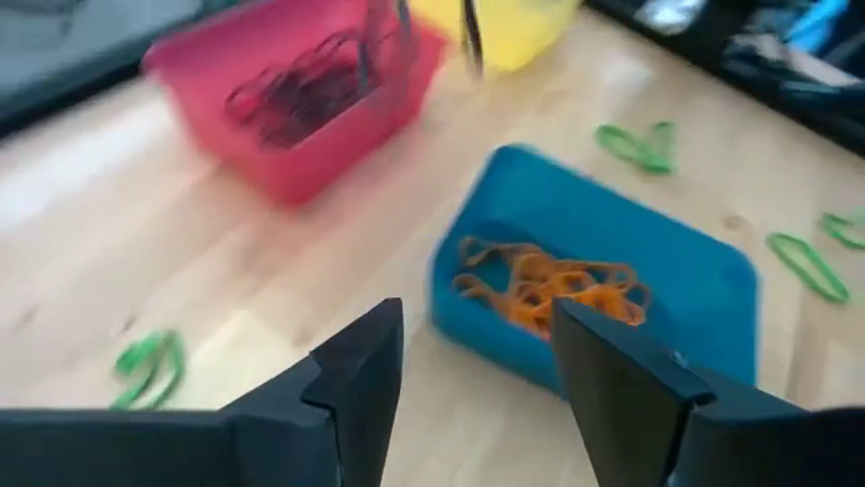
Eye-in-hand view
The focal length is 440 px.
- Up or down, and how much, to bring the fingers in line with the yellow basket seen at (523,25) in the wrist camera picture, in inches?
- up 4.4 inches
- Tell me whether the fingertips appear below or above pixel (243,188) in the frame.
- below
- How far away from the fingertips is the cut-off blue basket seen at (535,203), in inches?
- 8.8 inches
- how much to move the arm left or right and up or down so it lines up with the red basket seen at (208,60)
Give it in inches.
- left 6.9 inches and up 3.0 inches
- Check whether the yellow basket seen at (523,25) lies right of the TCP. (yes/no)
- yes
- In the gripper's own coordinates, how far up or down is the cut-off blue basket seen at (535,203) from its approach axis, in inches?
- down 0.9 inches
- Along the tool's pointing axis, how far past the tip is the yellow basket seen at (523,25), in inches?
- 14.0 inches
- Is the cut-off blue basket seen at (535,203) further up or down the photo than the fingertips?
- up
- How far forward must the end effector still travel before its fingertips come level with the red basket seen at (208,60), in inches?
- 9.6 inches
